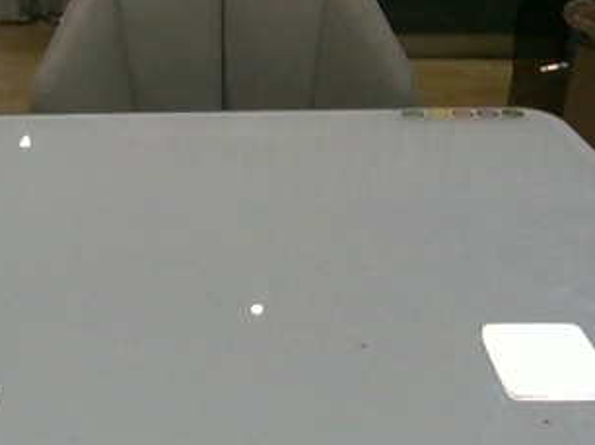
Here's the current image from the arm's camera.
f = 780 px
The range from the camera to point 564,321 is twenty-three inches.
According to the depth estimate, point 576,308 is twenty-three inches from the camera.
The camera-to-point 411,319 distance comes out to twenty-two inches.
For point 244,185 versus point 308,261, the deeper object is point 244,185.
